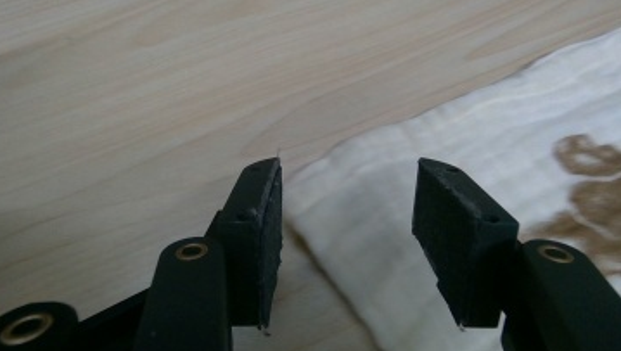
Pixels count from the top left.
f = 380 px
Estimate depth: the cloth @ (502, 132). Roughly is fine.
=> 14 cm
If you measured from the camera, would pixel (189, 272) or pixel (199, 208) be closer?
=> pixel (189, 272)
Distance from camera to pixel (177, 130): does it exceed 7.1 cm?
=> yes
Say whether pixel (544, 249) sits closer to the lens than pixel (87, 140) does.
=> yes
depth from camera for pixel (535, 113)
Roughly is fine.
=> 14 cm
